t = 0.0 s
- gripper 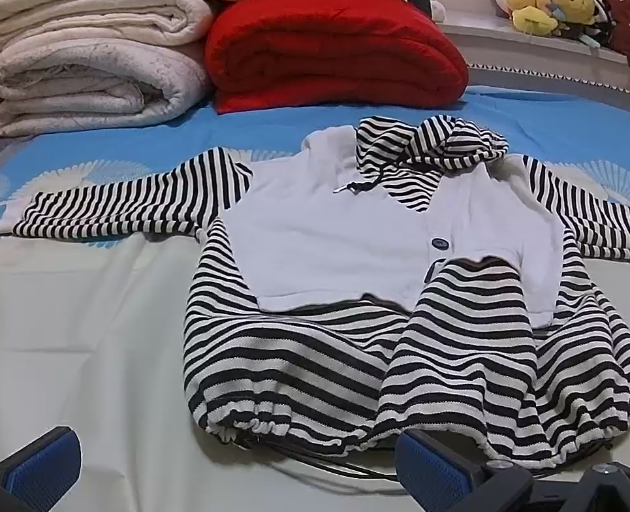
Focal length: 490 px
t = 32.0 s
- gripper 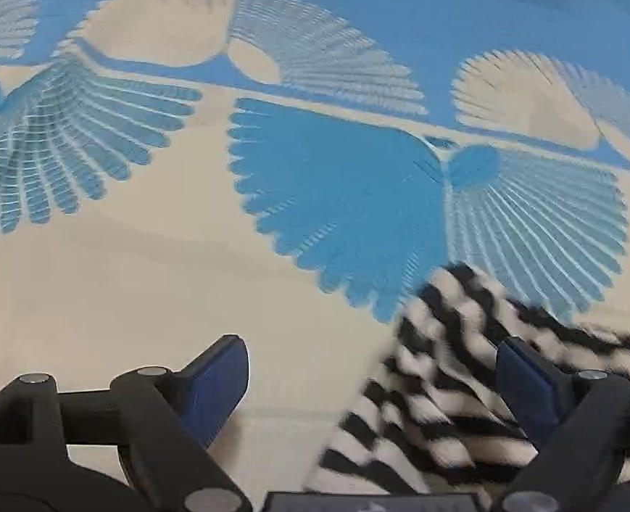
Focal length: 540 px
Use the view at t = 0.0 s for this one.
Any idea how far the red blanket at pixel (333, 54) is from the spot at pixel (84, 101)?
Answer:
58.9 cm
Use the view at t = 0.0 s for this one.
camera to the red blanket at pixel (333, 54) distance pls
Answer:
101.6 cm
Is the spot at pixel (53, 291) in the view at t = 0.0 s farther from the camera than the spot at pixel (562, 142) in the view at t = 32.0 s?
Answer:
Yep
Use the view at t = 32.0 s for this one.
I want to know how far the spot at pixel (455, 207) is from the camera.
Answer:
30.6 cm
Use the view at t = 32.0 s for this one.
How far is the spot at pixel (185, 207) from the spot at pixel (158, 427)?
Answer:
20.3 cm
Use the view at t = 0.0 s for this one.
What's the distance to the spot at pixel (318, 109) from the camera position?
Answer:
106.7 cm
